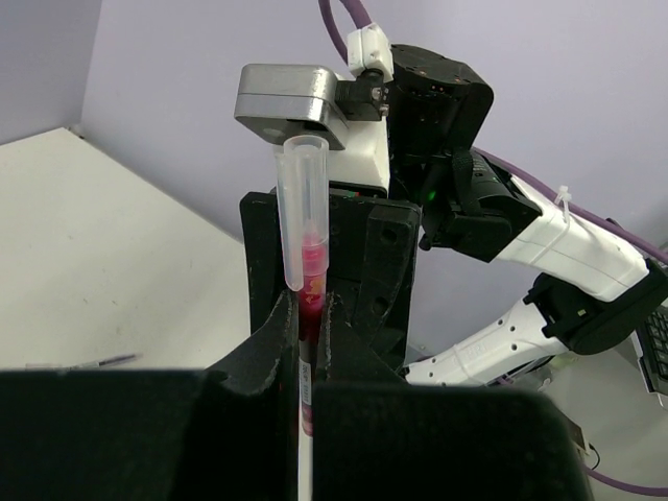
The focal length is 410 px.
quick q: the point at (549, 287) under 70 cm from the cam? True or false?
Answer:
True.
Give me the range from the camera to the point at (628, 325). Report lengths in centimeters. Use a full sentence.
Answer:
The estimated depth of the point at (628, 325) from the camera is 41.9 cm.
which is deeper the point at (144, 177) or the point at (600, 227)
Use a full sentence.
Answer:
Of the point at (144, 177) and the point at (600, 227), the camera is farther from the point at (144, 177).
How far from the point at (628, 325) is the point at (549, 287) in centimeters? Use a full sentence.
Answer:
The distance separating the point at (549, 287) and the point at (628, 325) is roughly 8.2 cm.
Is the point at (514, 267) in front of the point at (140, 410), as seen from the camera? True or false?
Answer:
False.
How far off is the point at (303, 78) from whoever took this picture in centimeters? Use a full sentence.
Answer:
The point at (303, 78) is at a depth of 16.1 cm.
